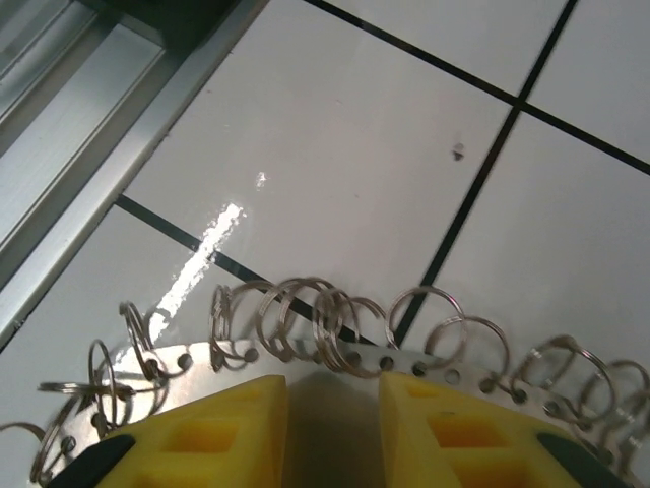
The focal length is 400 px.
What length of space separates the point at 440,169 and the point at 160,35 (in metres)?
0.108

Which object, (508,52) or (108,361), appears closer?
(108,361)

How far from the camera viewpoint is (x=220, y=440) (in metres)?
0.072

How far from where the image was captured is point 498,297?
0.404 ft

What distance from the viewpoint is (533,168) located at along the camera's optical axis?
13.4 centimetres

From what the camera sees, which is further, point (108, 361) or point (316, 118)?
point (316, 118)

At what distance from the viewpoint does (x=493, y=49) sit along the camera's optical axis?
0.475 ft

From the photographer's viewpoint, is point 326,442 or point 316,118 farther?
point 316,118

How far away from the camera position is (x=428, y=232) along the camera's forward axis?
0.128m

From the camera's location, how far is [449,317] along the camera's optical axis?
121 millimetres

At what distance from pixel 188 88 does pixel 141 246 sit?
2.25 inches

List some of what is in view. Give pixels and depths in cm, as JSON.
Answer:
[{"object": "aluminium rail", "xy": [92, 173], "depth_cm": 13.0}]

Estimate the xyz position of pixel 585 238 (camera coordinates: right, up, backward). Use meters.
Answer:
(0.084, 0.003, -0.128)

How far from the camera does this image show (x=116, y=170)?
0.428 feet

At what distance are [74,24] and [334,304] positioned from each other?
137 mm

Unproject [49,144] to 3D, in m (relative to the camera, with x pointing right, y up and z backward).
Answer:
(-0.092, 0.034, -0.132)

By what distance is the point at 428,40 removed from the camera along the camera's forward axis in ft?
0.476
